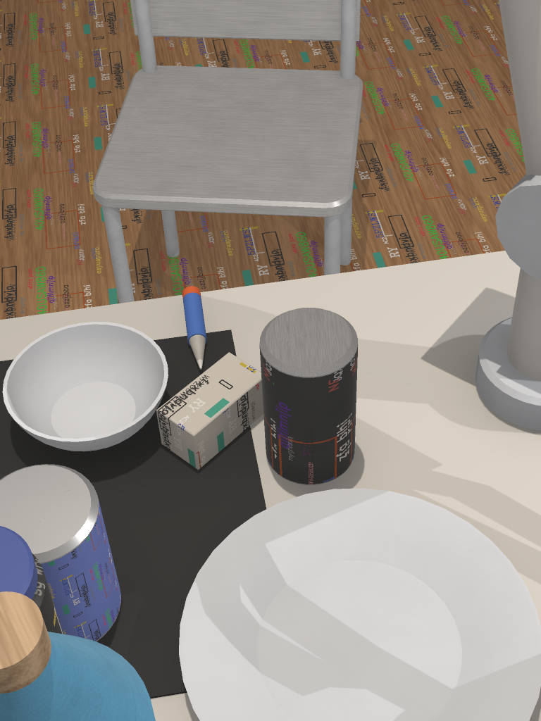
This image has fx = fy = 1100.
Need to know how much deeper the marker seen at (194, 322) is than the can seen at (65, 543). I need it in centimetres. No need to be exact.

26 cm.

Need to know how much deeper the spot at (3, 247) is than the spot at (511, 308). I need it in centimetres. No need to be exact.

155 cm.

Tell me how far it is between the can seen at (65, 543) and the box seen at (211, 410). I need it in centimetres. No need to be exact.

19 cm.

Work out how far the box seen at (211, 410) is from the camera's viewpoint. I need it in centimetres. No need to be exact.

80 cm.

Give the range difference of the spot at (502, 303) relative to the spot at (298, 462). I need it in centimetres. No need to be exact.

15 cm.

